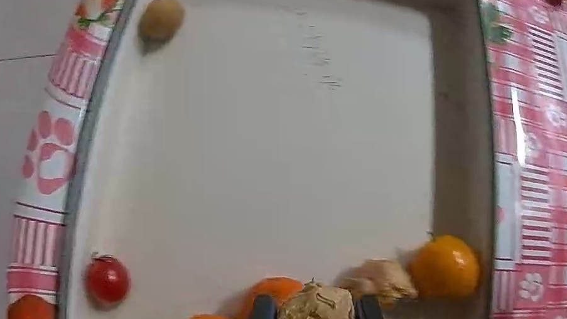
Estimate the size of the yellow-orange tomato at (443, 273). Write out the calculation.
Physical span ≈ 3.1 cm
Endpoints: (443, 235), (443, 297)
Span in pixels = 297 − 235 = 62 px
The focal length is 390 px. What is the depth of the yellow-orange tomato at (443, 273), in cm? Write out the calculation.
Distance from the camera = focal length × physical span ÷ span in pixels = 390 × 3.1 ÷ 62 = 19.5 cm
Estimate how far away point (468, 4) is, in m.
0.22
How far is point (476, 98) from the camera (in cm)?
21.0
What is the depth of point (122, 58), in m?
0.19
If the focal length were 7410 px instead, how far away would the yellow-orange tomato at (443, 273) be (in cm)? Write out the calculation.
Distance from the camera = focal length × physical span ÷ span in pixels = 7410 × 3.1 ÷ 62 = 370.5 cm
